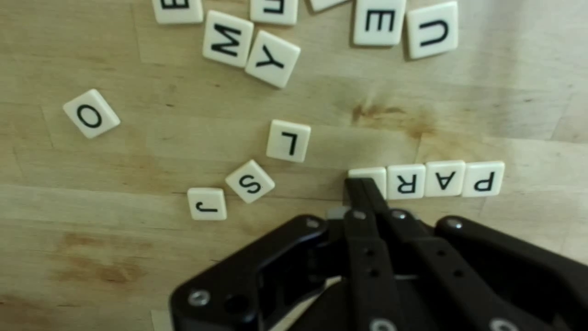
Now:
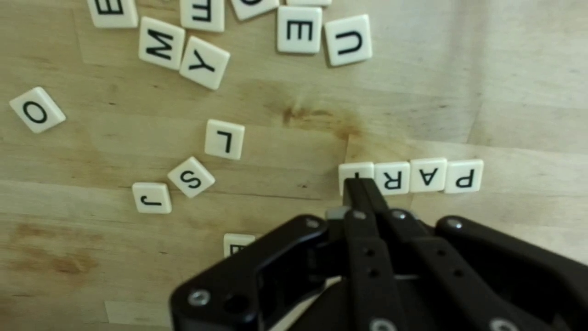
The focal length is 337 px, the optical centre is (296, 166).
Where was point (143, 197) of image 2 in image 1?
[199, 204]
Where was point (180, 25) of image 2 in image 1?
[249, 18]
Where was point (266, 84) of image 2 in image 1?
[337, 81]
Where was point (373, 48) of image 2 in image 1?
[459, 38]
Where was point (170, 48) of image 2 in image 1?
[237, 43]
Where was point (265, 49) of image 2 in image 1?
[339, 43]
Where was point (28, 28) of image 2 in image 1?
[85, 26]
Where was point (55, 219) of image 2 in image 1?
[104, 228]
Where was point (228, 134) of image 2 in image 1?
[294, 135]
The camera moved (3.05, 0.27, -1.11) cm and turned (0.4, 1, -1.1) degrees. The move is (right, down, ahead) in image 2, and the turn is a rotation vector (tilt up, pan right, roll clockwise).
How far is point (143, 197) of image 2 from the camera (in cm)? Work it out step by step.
Same point in image 1: (199, 204)
Lens distortion: small
Without the rotation = (199, 204) rotated by (-0.4, -1, 1.1) degrees = (192, 205)
Disparity in x = 192 - 143 = 49 px
Pixels from centre = 192 - 296 = -104 px
Depth = (focal length * move right - pixels from centre * move ahead) / disparity = (337 * 3.05 - (-104) * (-1.11)) / 49 = (1027.85 - 115.44) / 49 = 912.41 / 49 = 18.6 cm
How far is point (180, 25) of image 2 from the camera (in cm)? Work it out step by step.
Same point in image 1: (249, 18)
Lens distortion: small
Without the rotation = (249, 18) rotated by (-0.4, -1, 1.1) degrees = (246, 20)
Disparity in x = 246 - 180 = 66 px
Pixels from centre = 246 - 296 = -50 px
Depth = (focal length * move right - pixels from centre * move ahead) / disparity = (337 * 3.05 - (-50) * (-1.11)) / 66 = (1027.85 - 55.5) / 66 = 972.35 / 66 = 14.7 cm
